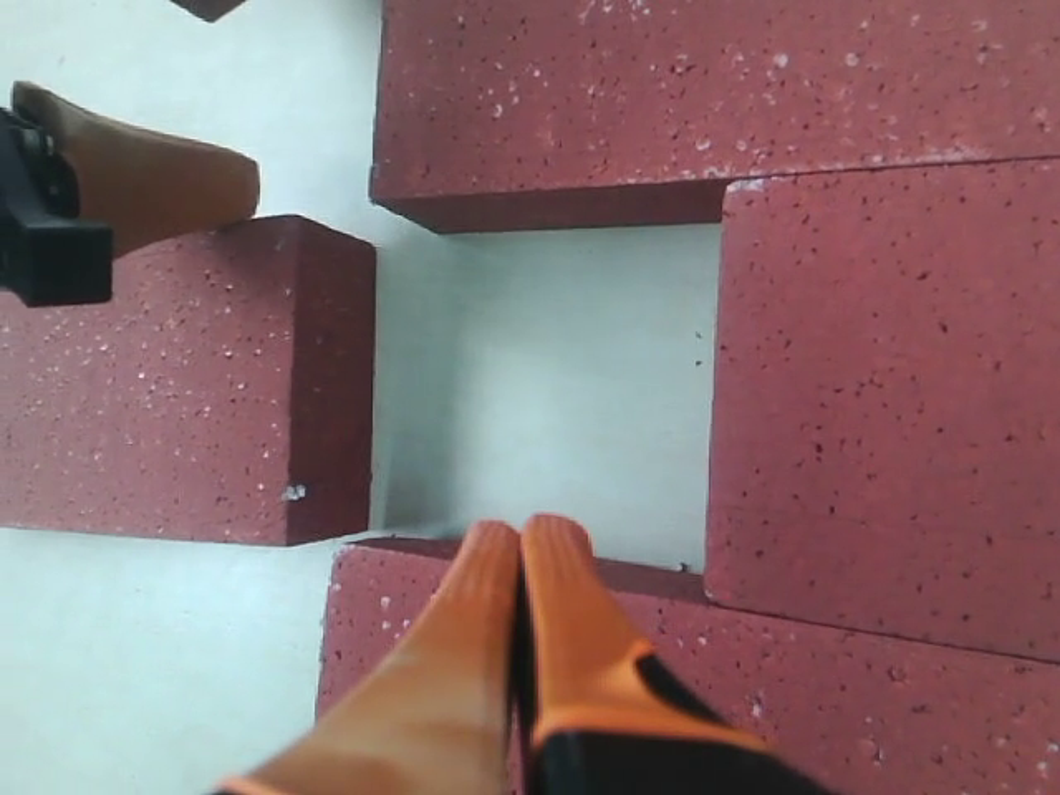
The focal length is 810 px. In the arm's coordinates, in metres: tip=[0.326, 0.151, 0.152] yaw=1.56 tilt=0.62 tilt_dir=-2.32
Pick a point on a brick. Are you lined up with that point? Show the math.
Brick: at (885, 443)
Going straight down, the gripper lands at: (717, 501)
Offset right in the image: about 0.042 m
Offset up in the image: about 0.018 m
Image right, in the arm's axes = (cos(yaw), sin(yaw)) = (cos(1.56), sin(1.56)) = (0.011, 1.000)
Image up, in the arm's axes = (-sin(yaw), cos(yaw)) = (-1.000, 0.011)
Move = offset right * image right + offset up * image up = 0.042 * (0.011, 1.000) + 0.018 * (-1.000, 0.011) = (-0.018, 0.042) m
New position = tip + move = (0.326, 0.151) + (-0.018, 0.042) = (0.308, 0.193) m
Length of the move = sqrt((-0.018)^2 + 0.042^2) = 0.046 m
Lined up (within 0.02 m)? 0.046 >= 0.02, so no
